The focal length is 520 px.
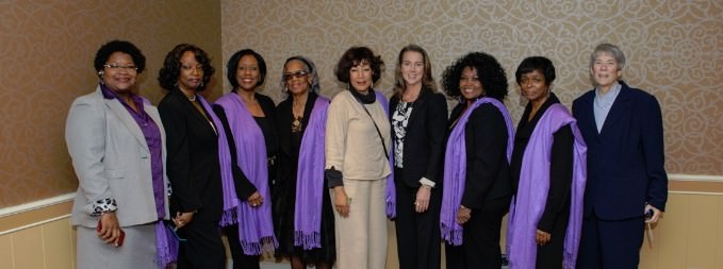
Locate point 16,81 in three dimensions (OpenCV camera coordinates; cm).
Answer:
(-138, -21, 208)

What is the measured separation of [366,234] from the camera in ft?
8.71

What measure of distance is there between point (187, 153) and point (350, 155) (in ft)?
2.55

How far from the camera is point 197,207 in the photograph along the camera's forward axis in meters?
2.43

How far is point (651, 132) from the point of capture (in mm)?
2365

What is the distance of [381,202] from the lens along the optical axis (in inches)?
107

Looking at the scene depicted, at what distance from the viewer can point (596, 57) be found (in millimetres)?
2463

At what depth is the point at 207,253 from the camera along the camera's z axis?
2533mm

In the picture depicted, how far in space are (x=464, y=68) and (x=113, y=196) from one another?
5.77 ft

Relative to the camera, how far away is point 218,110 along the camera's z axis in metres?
2.78

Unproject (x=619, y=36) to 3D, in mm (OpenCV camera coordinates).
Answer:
(1466, -557, 2945)

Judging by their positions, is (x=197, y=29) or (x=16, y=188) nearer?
(x=16, y=188)

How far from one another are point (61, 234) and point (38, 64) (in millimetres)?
745

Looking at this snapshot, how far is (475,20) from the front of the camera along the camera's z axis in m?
3.13

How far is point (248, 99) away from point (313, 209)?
0.73m

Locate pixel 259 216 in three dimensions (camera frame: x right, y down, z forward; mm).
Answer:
(-566, 454, 2865)

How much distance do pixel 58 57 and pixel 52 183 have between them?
1.82ft

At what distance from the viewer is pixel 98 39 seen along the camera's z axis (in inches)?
97.7

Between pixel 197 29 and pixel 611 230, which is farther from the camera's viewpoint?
pixel 197 29

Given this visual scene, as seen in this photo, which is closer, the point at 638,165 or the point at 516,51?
the point at 638,165

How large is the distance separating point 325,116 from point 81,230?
1.30 m
